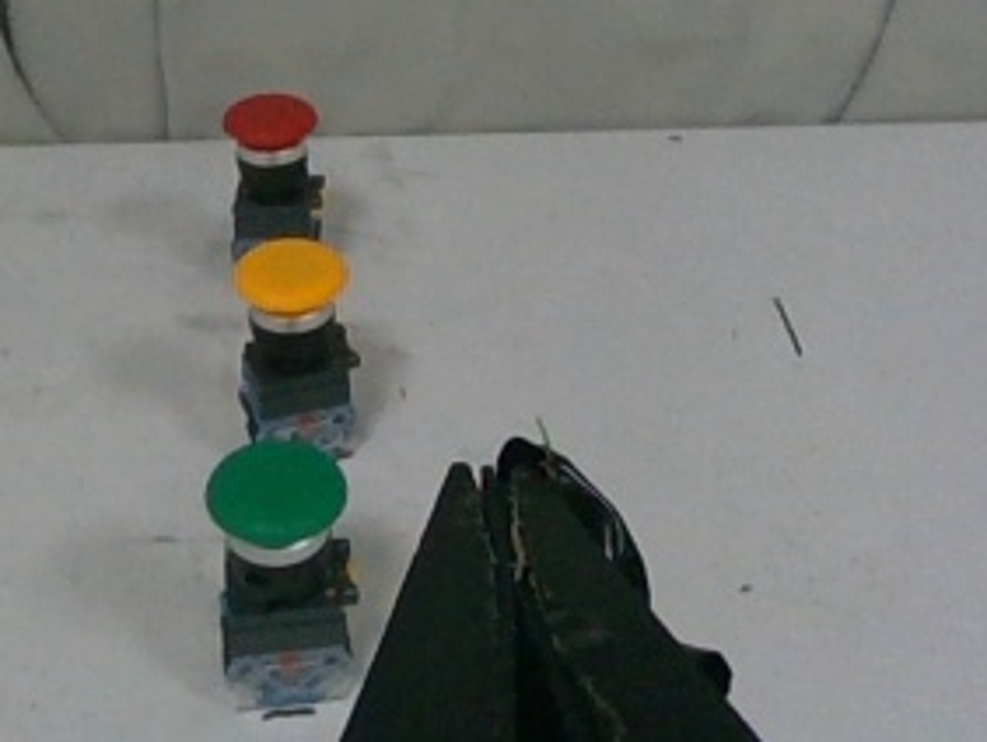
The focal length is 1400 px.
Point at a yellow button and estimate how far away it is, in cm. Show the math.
Pixel: (295, 274)
Edge pixels: (236, 278), (348, 278)
Apparent size = 348 - 236 = 112 px
True size ≈ 3.7 cm
Distance from the camera = focal length × true size / apparent size = 1400 × 3.7 / 112 = 46.2 cm
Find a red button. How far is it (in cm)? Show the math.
Pixel: (271, 124)
Edge pixels: (226, 129), (316, 114)
Apparent size = √((316 - 226)² + (129 - 114)²) = 91 px
True size ≈ 3.6 cm
Distance from the camera = focal length × true size / apparent size = 1400 × 3.6 / 91 = 55.4 cm
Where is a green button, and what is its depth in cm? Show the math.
Pixel: (278, 491)
Edge pixels: (208, 495), (344, 495)
Apparent size = 344 - 208 = 136 px
True size ≈ 3.8 cm
Distance from the camera = focal length × true size / apparent size = 1400 × 3.8 / 136 = 39.1 cm
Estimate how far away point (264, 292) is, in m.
0.45
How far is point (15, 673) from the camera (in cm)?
42.2
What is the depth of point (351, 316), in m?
0.57
